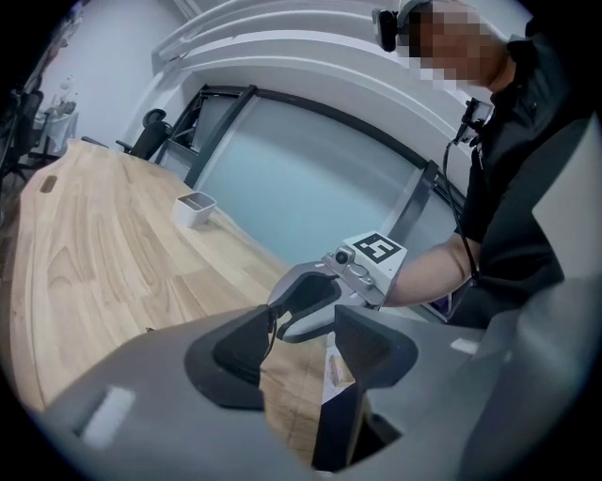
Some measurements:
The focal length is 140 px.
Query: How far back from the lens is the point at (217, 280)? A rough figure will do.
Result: ~28 cm
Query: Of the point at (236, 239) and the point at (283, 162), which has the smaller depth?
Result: The point at (236, 239)
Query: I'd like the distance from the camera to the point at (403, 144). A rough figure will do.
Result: ~81 cm
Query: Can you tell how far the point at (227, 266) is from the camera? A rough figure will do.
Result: ~35 cm
